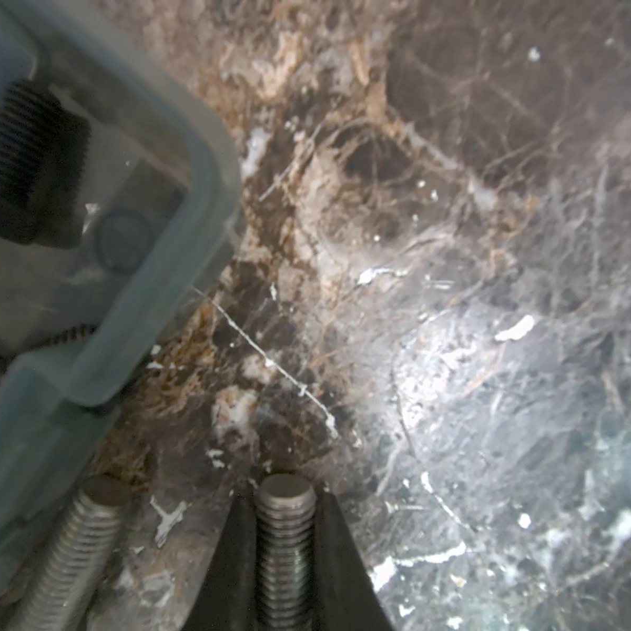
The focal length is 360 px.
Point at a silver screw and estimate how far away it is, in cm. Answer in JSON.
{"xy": [285, 498], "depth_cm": 9.0}
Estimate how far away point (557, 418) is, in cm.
9.3
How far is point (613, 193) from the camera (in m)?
0.087
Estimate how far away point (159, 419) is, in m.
0.098
